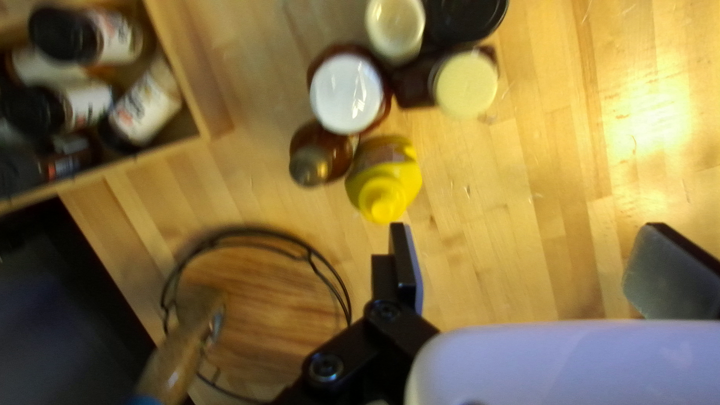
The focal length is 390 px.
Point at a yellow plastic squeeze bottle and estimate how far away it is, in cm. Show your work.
Location: (383, 180)
Endpoints: (352, 166), (419, 191)
Size in the image = sqrt((419 - 352)^2 + (191 - 166)^2) = 72 px
True size: about 6.4 cm
Depth = focal length * true size / size in the image = 390 * 6.4 / 72 = 34.7 cm
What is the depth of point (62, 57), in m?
0.318
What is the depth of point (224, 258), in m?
0.485
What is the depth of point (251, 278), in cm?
49.3
